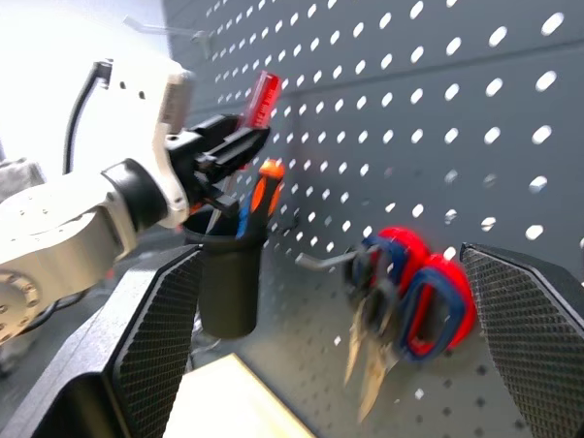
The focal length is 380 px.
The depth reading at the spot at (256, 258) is 336 mm.
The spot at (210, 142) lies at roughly 301 mm from the camera.
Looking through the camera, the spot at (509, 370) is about 84 mm away.
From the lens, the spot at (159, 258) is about 89 mm away.
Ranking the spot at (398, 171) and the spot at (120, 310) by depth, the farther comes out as the spot at (398, 171).
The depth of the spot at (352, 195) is 295 mm.
